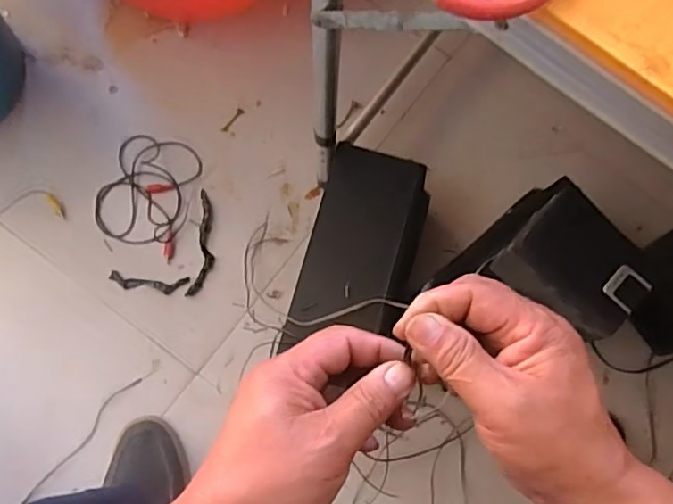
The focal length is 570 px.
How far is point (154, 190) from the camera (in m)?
0.803
